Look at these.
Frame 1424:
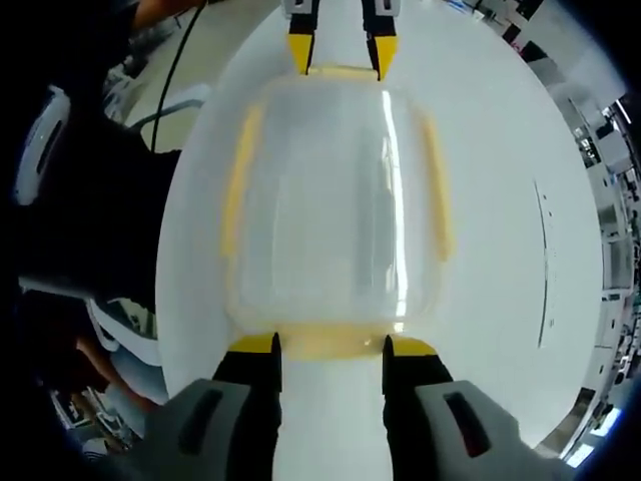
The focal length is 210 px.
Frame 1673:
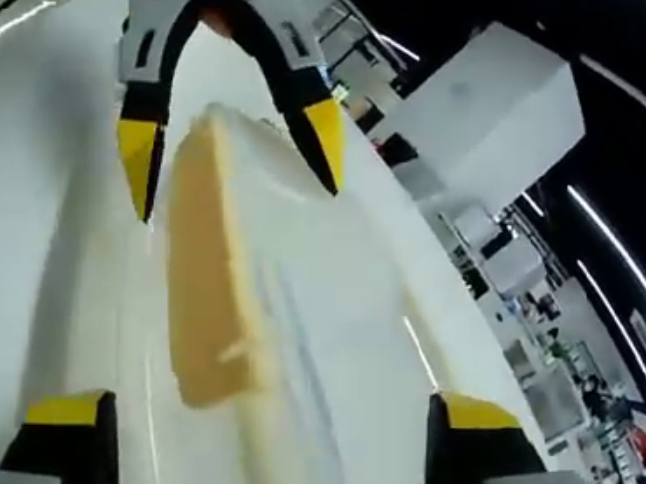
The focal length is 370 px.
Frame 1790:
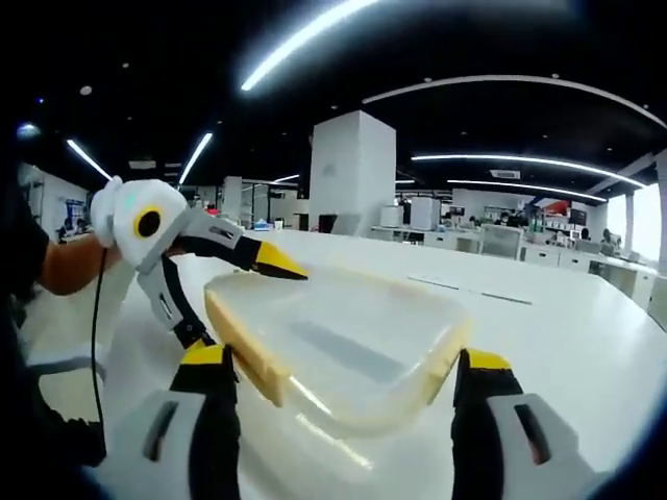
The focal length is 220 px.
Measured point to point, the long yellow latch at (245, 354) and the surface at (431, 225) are 96.4 inches apart.
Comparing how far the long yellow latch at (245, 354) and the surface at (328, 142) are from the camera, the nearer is the long yellow latch at (245, 354).
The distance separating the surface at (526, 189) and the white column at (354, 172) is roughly 188.5 inches.
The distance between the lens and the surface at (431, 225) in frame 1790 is 90.5 inches.
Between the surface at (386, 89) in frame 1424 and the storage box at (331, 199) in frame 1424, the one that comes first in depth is the storage box at (331, 199) in frame 1424.
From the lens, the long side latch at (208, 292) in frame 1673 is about 4.0 inches away.
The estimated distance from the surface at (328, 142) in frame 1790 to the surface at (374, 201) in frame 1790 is 46.5 inches.
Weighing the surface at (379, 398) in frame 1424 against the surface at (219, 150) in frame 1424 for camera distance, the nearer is the surface at (379, 398) in frame 1424.
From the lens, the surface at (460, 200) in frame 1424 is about 8.4 inches away.
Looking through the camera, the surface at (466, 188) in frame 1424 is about 8.5 inches away.
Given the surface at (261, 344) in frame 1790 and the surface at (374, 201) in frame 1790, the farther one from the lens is the surface at (374, 201) in frame 1790.
